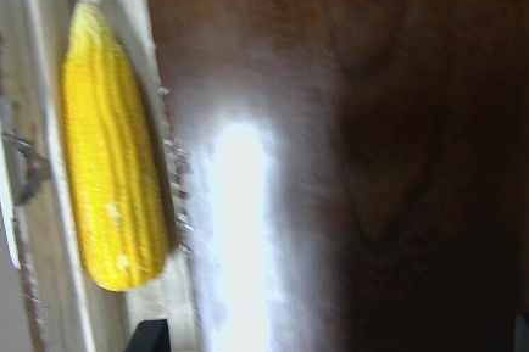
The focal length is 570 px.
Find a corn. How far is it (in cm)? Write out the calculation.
Position in the image: (113, 179)
Endpoints: (85, 2), (130, 287)
Apparent span = √((130 − 85)² + (287 − 2)²) = 289 px
Actual span ≈ 18.0 cm
Distance from the camera = focal length × actual span / apparent span = 570 × 18.0 / 289 = 35.5 cm
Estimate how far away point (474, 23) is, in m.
0.26
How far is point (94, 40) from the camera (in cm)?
35.0
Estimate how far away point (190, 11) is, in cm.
27.8
